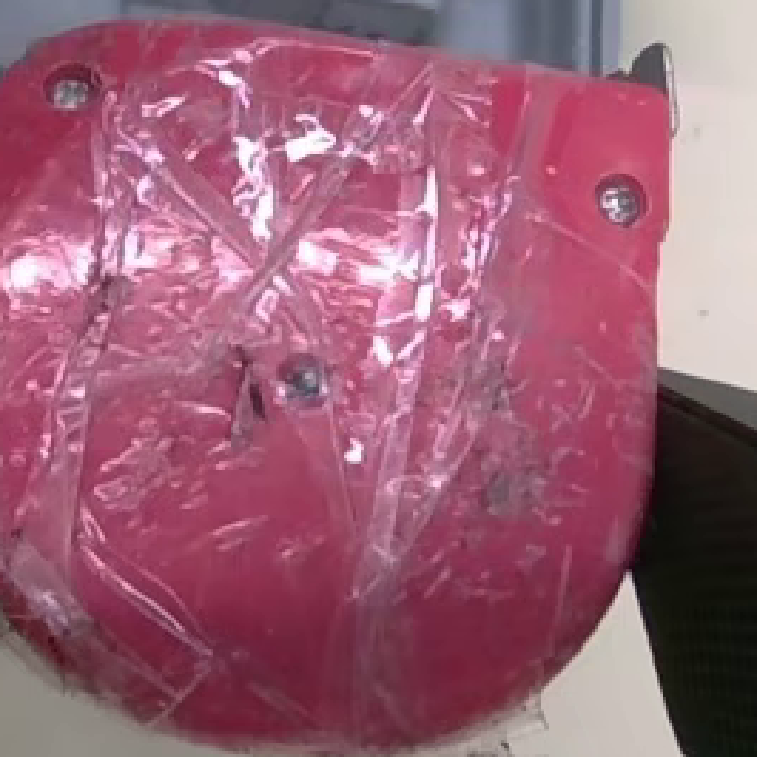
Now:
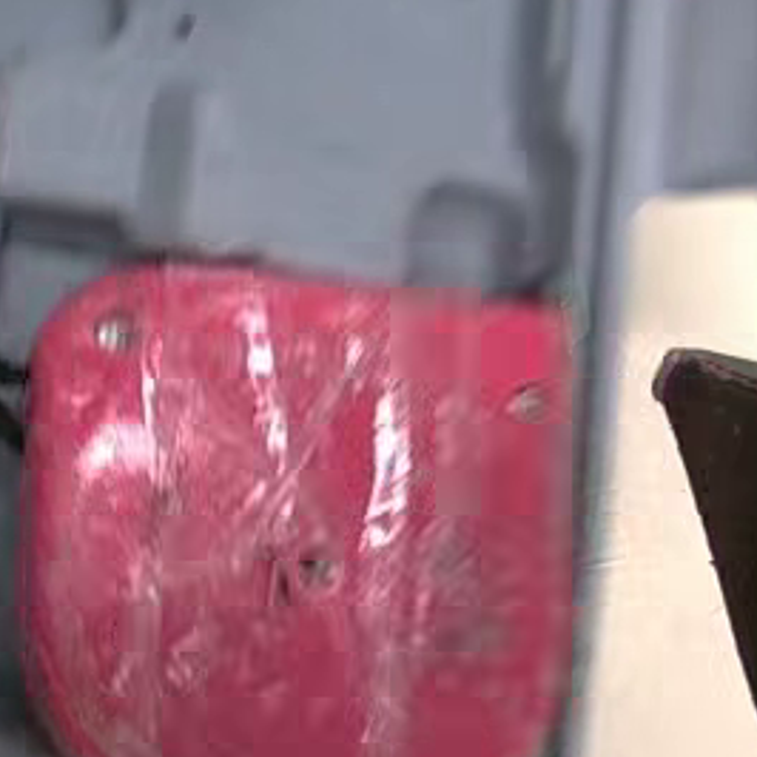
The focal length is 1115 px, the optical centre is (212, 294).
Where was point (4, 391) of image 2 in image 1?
moved
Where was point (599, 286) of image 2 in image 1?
[598, 3]
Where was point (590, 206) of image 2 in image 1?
out of view
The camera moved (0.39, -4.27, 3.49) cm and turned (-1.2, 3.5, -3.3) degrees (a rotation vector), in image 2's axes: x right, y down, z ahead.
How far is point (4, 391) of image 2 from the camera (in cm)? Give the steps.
Same point in image 1: it moved, so can't triangulate
Depth: about 11.5 cm
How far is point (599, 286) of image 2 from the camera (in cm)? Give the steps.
Same point in image 1: (598, 3)
Lens distortion: small
Corrected for the turn = (598, 3) rotated by (1.2, -3.5, 3.3) degrees = (542, 4)
Disparity in y = 4 - 286 = -282 px
Pixels from centre = 4 - 294 = -290 px
Depth = (focal length * move down - pixels from centre * move ahead) / disparity = (1115 * (-4.27) - (-290) * 3.49) / (-282) = (-4761.05 - (-1012.1)) / (-282) = -3748.95 / (-282) = 13.3 cm
